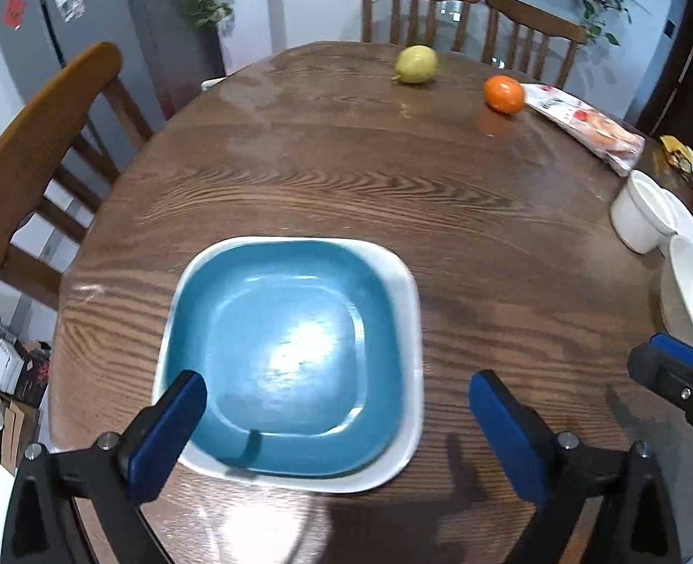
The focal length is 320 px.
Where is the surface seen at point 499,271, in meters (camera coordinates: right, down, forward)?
(0.120, -0.008, 0.227)

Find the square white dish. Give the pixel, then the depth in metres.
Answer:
[410, 318], 0.177 metres

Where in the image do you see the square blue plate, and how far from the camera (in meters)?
(289, 354), 0.179 meters

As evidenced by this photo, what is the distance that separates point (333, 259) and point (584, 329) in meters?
0.209

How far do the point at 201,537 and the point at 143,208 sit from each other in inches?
10.99

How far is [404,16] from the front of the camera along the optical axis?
826 millimetres

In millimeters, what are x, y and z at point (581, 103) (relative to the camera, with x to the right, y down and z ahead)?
(400, -302, 359)

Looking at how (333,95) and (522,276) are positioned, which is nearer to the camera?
(522,276)

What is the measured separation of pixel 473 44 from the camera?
3.115ft

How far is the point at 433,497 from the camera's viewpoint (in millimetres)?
148

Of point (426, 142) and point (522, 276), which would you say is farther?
point (426, 142)

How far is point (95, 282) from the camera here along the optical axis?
21.2 cm

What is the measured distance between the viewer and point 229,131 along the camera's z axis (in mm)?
311

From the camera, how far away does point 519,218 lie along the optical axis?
0.256 m

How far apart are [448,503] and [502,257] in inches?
7.31

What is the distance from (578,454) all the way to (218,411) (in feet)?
0.564

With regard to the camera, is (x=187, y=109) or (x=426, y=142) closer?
(x=426, y=142)

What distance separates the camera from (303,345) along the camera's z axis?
0.181 metres

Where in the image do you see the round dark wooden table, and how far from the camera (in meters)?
(392,189), 0.265 meters

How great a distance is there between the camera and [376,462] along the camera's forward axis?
138 mm
